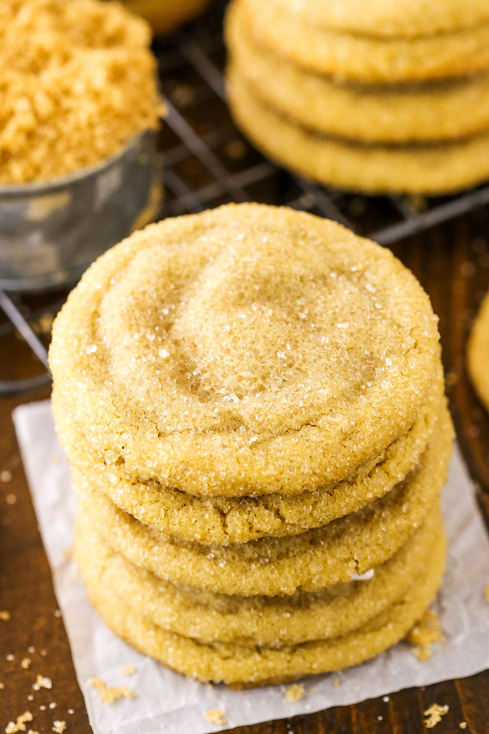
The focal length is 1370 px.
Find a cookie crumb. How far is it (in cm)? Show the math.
Location: (426, 635)
Opposite edges: (419, 658), (432, 609)
Span in pixels = √((432 − 419)² + (658 − 609)²) = 51 px
Real span ≈ 1.1 cm
Depth = focal length × real span ÷ span in pixels = 1370 × 1.1 ÷ 51 = 29.5 cm
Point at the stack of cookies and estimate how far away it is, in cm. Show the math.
Location: (255, 443)
Opposite edges: (222, 208), (288, 677)
Span in pixels = √((288 − 222)² + (677 − 208)²) = 474 px
Real span ≈ 9.3 cm
Depth = focal length × real span ÷ span in pixels = 1370 × 9.3 ÷ 474 = 26.9 cm
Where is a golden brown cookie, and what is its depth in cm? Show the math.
Location: (243, 351)
Opposite edges: (50, 359), (437, 345)
Span in pixels = √((437 − 50)² + (359 − 345)²) = 387 px
Real span ≈ 7.5 cm
Depth = focal length × real span ÷ span in pixels = 1370 × 7.5 ÷ 387 = 26.6 cm
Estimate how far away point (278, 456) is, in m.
0.250
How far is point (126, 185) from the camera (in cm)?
34.7
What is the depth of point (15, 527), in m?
0.323
